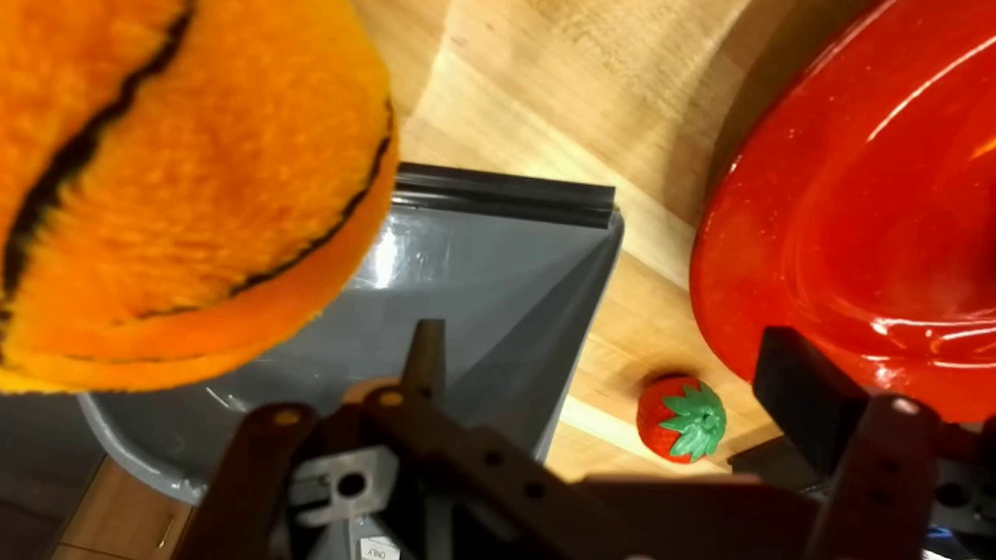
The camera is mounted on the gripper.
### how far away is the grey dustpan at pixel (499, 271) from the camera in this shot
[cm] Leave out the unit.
24.3

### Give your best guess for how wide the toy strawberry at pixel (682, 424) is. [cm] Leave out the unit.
4.3

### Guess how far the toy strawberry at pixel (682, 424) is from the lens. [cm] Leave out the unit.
28.0

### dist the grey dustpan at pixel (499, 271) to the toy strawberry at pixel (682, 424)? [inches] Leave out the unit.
4.8

